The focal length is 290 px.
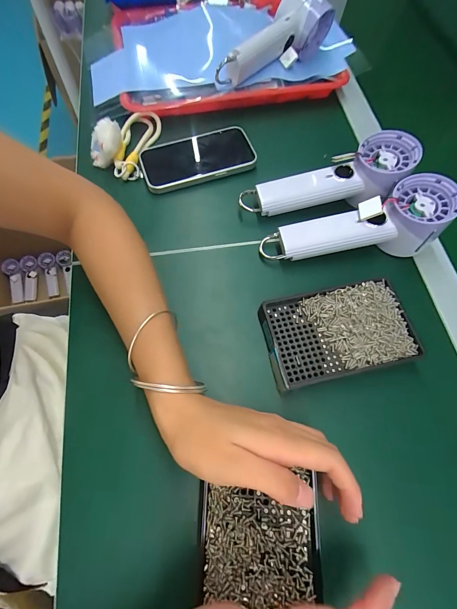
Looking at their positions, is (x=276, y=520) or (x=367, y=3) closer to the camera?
(x=276, y=520)

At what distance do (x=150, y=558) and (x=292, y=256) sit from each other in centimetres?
32.5

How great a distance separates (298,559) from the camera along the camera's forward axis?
0.692 ft

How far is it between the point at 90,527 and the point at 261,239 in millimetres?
341

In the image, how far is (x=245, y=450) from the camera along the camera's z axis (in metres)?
0.178

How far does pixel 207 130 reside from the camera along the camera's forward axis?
1.287 feet

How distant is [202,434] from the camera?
18.8 cm

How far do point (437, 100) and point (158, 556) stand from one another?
1.096 m

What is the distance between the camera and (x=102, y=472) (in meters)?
0.264

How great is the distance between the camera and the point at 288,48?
1.364 feet

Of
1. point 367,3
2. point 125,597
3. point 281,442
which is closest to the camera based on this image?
point 281,442

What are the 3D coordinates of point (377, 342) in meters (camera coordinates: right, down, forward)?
(0.143, 0.038, 0.285)

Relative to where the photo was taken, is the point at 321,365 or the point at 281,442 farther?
the point at 321,365

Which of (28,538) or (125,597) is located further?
(28,538)

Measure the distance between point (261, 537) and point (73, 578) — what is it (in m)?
0.161

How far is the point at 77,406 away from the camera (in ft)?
0.889

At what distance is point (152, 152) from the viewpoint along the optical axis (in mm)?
379

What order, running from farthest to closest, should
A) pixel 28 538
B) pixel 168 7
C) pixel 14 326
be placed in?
1. pixel 168 7
2. pixel 14 326
3. pixel 28 538

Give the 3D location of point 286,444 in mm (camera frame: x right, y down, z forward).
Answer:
(38, 94, 188)

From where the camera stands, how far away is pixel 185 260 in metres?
0.333

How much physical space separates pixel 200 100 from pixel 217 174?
0.349 feet

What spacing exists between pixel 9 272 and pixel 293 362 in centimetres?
110.0

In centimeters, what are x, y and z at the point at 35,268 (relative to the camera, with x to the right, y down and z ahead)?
(-69.8, -12.7, 98.6)
